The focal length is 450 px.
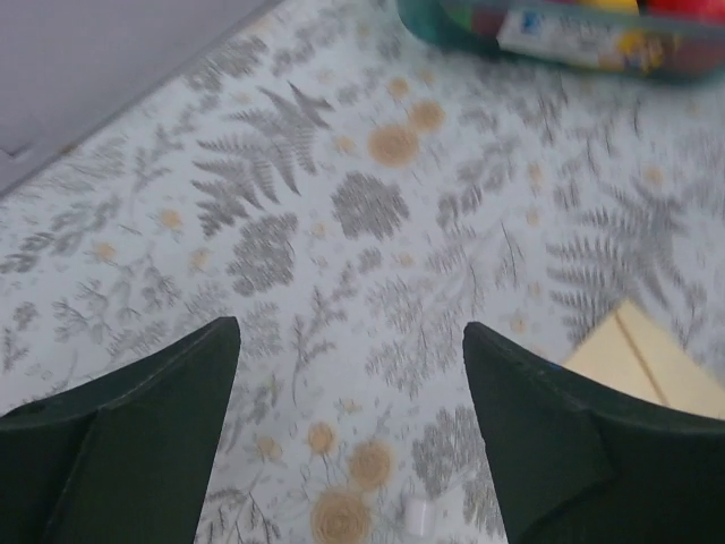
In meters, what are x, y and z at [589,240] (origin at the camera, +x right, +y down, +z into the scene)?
(0.185, -0.028, 0.346)

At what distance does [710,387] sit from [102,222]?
0.477 meters

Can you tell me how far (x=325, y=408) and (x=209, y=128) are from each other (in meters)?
0.253

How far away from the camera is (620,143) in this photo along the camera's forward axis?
368 mm

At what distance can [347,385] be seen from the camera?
0.320m

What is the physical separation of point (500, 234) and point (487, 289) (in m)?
0.047

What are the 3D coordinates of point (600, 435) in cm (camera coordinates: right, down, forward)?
(3.8, 2.5, 6.8)

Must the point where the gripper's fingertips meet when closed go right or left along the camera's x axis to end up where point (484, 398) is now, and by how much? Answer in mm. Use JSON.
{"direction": "right", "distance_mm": 39}

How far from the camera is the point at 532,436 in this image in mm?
93

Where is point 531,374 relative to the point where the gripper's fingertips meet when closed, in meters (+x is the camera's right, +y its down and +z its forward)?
(0.040, 0.003, -0.053)

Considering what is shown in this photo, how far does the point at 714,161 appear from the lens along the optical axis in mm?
362

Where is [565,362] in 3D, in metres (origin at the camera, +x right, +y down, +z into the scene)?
(0.153, 0.062, 0.319)

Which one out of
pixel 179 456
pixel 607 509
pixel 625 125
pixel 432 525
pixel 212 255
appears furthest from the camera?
pixel 625 125

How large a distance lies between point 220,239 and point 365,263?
11.7 centimetres

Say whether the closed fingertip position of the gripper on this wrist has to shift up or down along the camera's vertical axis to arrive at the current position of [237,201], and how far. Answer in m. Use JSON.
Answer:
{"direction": "up", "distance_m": 0.079}

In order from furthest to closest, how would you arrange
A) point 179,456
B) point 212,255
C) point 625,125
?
point 625,125 → point 212,255 → point 179,456

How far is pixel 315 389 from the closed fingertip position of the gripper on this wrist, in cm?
18.4

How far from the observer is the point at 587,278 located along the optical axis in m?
0.337

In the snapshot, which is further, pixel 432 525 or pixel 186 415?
pixel 432 525

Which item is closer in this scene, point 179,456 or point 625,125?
point 179,456

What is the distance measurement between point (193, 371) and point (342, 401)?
220mm

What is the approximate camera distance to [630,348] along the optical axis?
1.047 feet

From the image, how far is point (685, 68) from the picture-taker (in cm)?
35.3

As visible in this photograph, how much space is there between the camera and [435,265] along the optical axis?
1.126 feet

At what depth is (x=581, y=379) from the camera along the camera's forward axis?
0.094 m

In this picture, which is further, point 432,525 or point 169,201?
point 169,201

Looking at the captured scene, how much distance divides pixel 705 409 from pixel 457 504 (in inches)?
7.33
